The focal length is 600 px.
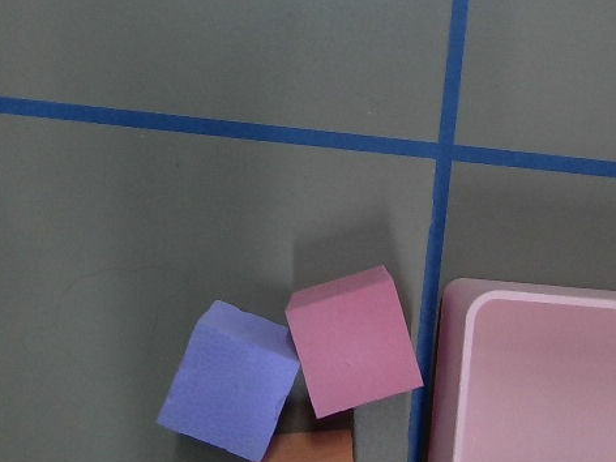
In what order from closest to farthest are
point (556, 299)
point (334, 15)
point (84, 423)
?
point (556, 299) → point (334, 15) → point (84, 423)

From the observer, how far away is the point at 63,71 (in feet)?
1.221

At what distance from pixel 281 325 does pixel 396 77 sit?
0.168 meters

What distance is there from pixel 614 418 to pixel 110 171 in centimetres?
35.3

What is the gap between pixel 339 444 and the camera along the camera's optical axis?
0.354 metres

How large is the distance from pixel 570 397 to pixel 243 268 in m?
0.223

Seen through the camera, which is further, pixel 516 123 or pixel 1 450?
pixel 1 450

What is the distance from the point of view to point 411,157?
0.370 metres

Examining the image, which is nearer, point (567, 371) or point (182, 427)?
point (182, 427)

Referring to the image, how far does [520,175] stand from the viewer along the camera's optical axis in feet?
1.213

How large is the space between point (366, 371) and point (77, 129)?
0.741ft

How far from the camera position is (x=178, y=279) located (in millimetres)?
381

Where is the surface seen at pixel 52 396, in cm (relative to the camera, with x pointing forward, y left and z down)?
(39.0, 15.8, 10.3)

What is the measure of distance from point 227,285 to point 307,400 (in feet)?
0.284

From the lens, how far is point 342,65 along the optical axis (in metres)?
0.367

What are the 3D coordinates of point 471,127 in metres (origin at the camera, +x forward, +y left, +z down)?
(0.368, -0.102, -0.065)

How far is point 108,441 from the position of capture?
39.1 cm

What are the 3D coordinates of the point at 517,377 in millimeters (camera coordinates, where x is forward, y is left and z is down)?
(379, -133, 93)

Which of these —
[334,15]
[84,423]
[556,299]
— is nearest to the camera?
[556,299]

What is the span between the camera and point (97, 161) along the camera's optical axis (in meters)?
0.376

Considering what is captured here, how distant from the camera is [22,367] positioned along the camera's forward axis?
0.389 m

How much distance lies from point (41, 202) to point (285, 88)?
16.5 centimetres

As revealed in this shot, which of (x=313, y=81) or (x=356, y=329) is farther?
(x=313, y=81)
